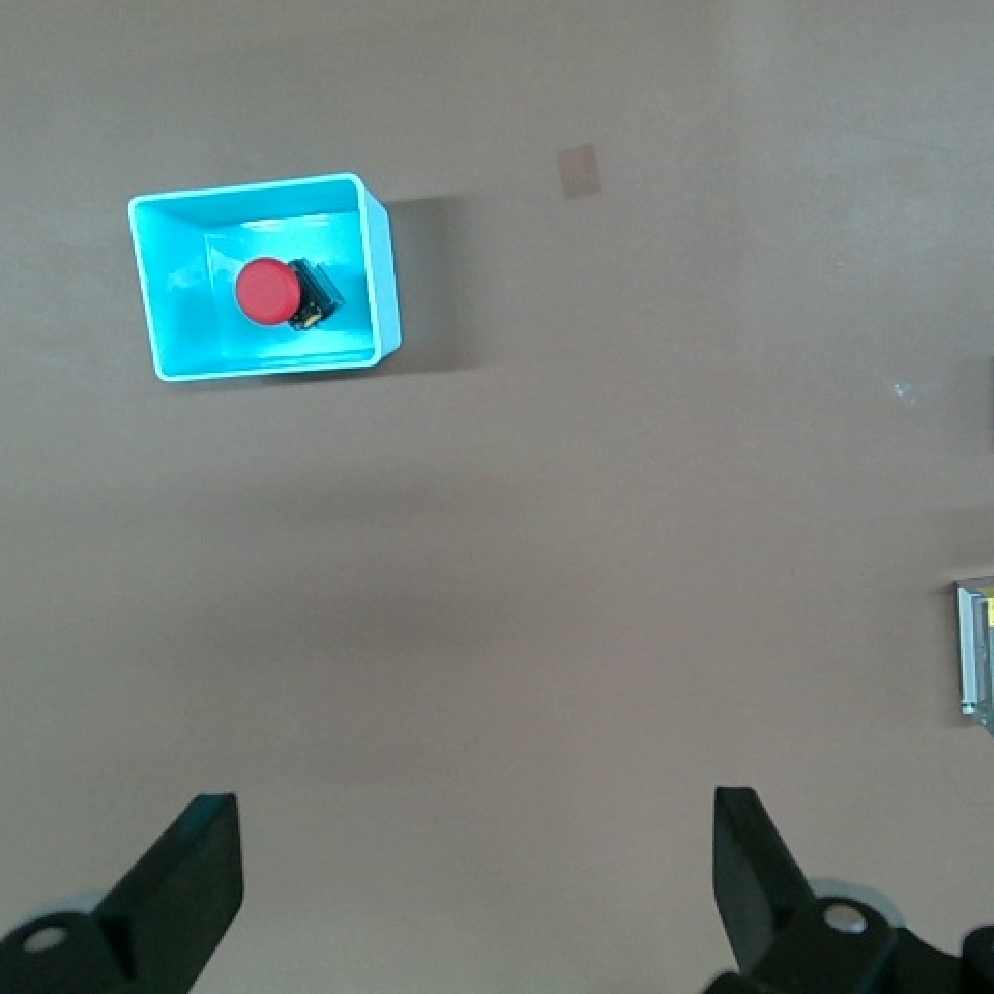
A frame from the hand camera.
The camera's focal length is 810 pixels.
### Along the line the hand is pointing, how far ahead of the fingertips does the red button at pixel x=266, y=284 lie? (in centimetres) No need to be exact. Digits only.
31

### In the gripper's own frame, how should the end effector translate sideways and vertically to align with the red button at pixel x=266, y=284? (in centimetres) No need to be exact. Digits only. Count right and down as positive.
[-14, -16]

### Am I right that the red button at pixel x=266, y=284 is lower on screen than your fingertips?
no

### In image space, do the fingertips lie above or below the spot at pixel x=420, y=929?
above

